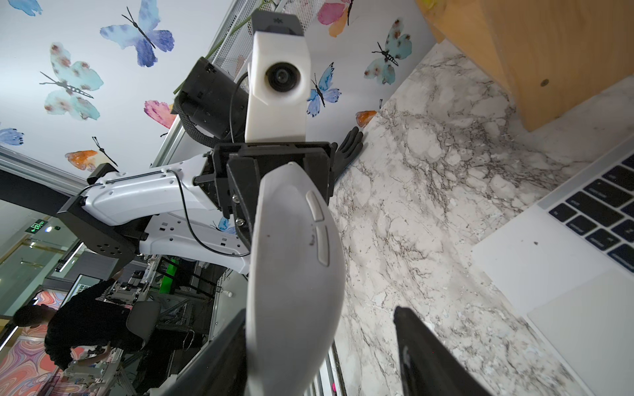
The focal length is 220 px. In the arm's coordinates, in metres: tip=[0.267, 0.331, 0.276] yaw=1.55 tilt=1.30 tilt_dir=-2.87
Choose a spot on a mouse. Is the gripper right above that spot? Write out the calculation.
Mouse: at (295, 274)
Going straight down, the gripper lands at: (330, 325)
Gap right in the picture ≈ 0.010 m (measured parallel to the ground, though from here the point appears left of the landing spot)
Gap up in the picture ≈ 0.009 m
Picture right, in the arm's axes = (cos(yaw), sin(yaw)) = (cos(1.55), sin(1.55)) = (0.021, 1.000)
Picture up, in the arm's axes = (-sin(yaw), cos(yaw)) = (-1.000, 0.021)
Move = gap right · picture right + gap up · picture up = 0.010 · (0.021, 1.000) + 0.009 · (-1.000, 0.021) = (-0.009, 0.010) m
New position = tip + move = (0.267, 0.331) + (-0.009, 0.010) = (0.258, 0.341) m
Length of the move = √((-0.009)² + 0.010²) = 0.013 m
Lined up (within 0.02 m)? 0.013 < 0.02, so yes
